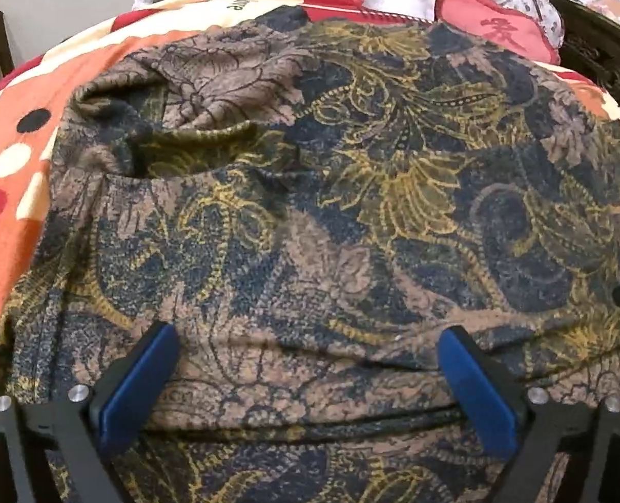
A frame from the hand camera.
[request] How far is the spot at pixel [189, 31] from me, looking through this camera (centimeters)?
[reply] The image puts the spot at pixel [189, 31] at a depth of 19.8 cm.
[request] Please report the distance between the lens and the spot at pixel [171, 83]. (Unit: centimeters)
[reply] Looking through the camera, the spot at pixel [171, 83] is about 15.2 cm away.
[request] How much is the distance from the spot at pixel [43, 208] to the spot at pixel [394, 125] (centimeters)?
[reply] The spot at pixel [43, 208] and the spot at pixel [394, 125] are 20.2 cm apart.
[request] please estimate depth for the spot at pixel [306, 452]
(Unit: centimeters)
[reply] The camera is separated from the spot at pixel [306, 452] by 8.6 cm.
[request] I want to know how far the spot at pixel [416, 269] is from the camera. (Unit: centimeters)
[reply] The scene depth at the spot at pixel [416, 269] is 12.2 cm.
